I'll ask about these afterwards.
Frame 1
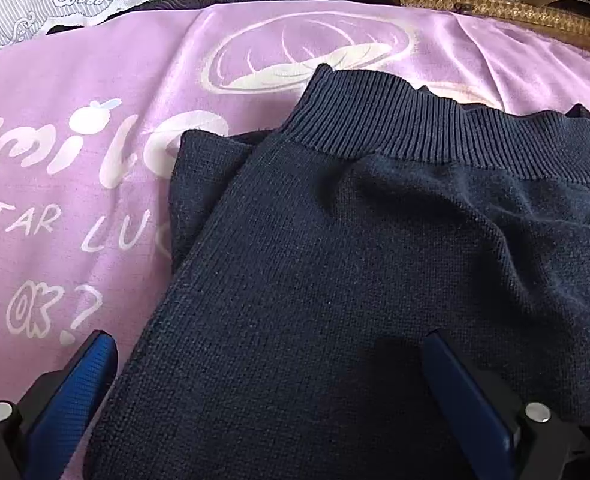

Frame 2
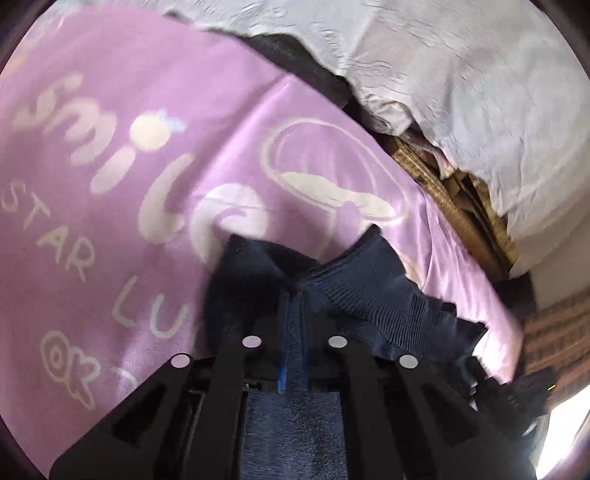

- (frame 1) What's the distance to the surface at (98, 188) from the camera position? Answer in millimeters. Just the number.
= 185
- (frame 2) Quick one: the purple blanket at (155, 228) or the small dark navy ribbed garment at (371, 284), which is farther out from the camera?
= small dark navy ribbed garment
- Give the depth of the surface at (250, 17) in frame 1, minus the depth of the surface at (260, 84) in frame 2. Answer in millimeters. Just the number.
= 100
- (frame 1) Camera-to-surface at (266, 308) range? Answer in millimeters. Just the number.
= 123
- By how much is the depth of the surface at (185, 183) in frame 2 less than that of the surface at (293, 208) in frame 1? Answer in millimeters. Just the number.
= 30
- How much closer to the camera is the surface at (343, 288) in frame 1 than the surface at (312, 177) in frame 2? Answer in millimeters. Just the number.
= 51
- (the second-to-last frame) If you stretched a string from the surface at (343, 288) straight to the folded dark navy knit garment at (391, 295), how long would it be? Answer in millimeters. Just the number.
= 17
